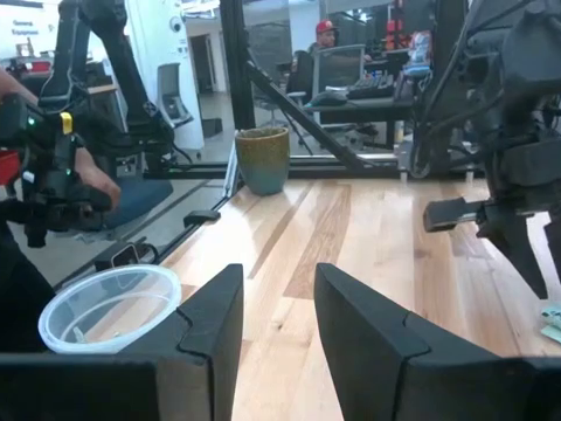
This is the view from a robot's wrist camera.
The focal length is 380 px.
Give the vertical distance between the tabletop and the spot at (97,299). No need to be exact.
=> Roughly 7 cm.
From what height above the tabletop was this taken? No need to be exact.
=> Roughly 25 cm.
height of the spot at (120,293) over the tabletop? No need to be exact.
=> Roughly 7 cm.
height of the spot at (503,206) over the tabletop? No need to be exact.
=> Roughly 9 cm.
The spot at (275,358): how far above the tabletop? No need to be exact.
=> Roughly 0 cm.
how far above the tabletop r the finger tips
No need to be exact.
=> Roughly 19 cm.
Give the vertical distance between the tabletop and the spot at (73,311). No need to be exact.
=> Roughly 7 cm.
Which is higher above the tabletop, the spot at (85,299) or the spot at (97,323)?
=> The spot at (85,299).
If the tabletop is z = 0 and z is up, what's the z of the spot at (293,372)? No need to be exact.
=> Roughly 0 cm.
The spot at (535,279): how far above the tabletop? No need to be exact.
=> Roughly 4 cm.
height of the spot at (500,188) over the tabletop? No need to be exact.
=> Roughly 11 cm.
